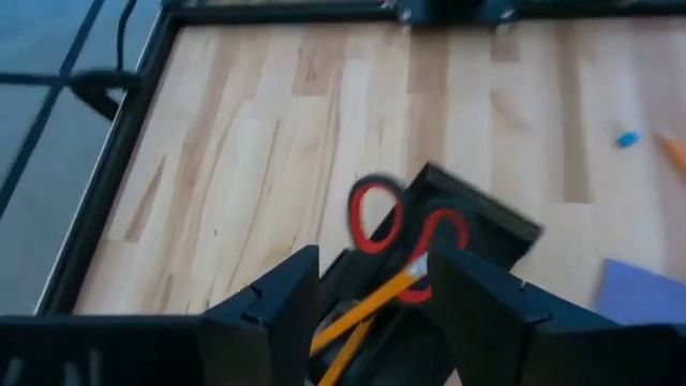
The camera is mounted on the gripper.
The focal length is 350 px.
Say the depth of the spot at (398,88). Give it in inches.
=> 15.0 inches
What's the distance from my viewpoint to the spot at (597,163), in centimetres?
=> 31.9 centimetres
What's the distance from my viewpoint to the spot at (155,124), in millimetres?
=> 418 millimetres
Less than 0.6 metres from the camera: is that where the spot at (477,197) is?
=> yep
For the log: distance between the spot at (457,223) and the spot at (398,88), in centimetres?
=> 24.5 centimetres
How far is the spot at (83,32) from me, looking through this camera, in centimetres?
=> 178.1 centimetres
